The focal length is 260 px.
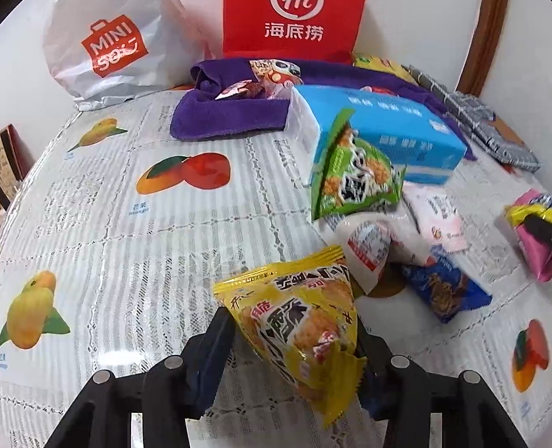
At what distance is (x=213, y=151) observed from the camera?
0.739 feet

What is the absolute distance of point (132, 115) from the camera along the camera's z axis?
28.3cm

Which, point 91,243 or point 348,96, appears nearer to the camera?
point 91,243

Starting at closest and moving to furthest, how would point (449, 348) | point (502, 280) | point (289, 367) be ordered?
point (289, 367), point (449, 348), point (502, 280)

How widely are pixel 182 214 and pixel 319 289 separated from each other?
0.388 feet

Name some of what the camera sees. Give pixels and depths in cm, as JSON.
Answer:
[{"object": "counter", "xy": [125, 251], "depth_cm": 14.9}, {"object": "yellow snack", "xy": [302, 325], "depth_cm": 8.2}]

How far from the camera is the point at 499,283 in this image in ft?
0.478

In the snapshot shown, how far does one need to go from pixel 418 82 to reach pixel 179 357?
603mm

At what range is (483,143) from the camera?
31.6 cm

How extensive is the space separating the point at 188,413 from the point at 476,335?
0.571 feet

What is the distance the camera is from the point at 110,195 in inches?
7.20

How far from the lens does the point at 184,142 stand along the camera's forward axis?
0.766 ft

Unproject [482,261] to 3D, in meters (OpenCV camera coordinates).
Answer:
(0.173, 0.027, 0.160)

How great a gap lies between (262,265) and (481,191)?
0.920 feet

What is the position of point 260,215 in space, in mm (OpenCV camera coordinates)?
(-11, -6, 176)

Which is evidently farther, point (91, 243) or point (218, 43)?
point (218, 43)

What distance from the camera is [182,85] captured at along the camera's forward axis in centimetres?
35.1

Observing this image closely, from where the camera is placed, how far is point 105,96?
30.5cm
